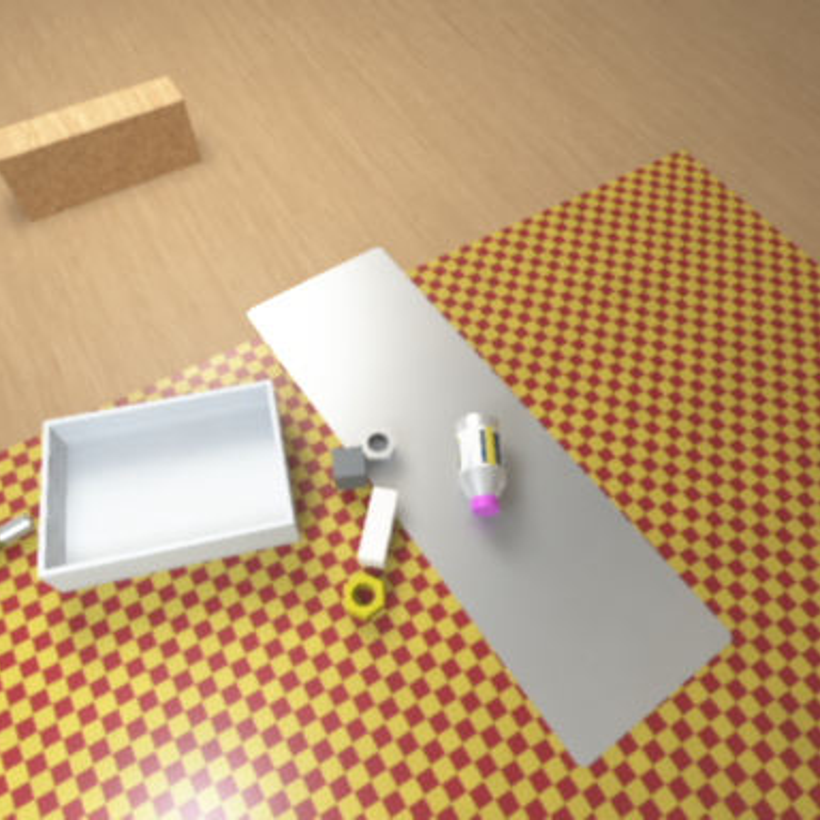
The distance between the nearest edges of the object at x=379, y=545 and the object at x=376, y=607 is 0.014 m.
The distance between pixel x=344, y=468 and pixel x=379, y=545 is 0.091 m.
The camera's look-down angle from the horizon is 60 degrees.
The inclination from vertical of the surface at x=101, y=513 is 90 degrees.
